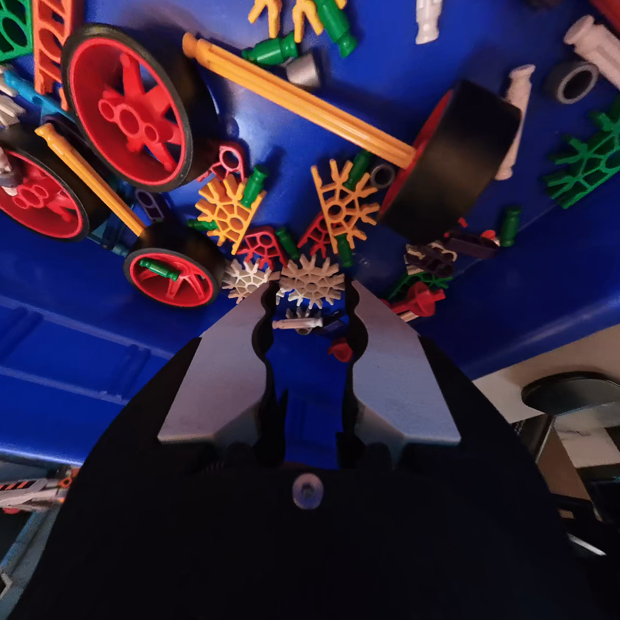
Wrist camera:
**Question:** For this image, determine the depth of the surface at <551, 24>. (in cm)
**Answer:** 7.4 centimeters, roughly.

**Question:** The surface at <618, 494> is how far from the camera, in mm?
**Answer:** Roughly 1760 millimeters from the viewpoint.

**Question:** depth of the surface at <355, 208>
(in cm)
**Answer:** It's 11.5 centimeters away.

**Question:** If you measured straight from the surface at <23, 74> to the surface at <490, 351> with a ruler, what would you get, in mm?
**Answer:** roughly 210 millimeters

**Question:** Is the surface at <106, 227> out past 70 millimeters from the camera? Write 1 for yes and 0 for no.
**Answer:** 1

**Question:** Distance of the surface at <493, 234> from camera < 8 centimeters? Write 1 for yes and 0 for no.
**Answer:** 0

